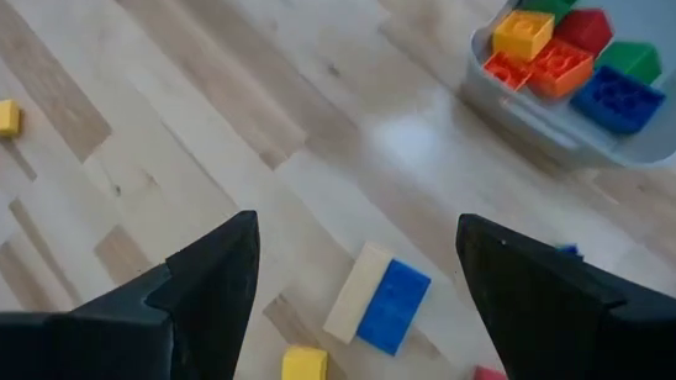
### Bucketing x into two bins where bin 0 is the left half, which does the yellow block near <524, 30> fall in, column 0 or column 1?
column 1

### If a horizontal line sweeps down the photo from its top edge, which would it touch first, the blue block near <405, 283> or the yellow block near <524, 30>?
the yellow block

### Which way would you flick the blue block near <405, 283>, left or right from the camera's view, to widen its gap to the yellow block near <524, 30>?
left

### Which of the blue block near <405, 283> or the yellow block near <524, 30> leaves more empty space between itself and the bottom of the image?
the yellow block

